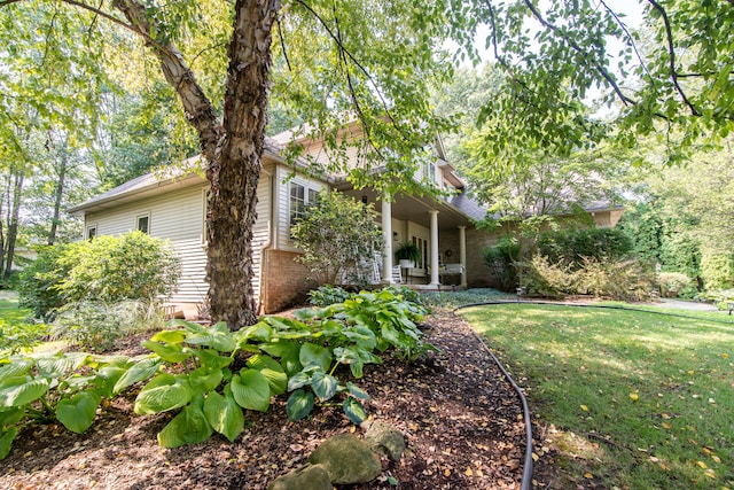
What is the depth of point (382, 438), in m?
1.906
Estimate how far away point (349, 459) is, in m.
1.683
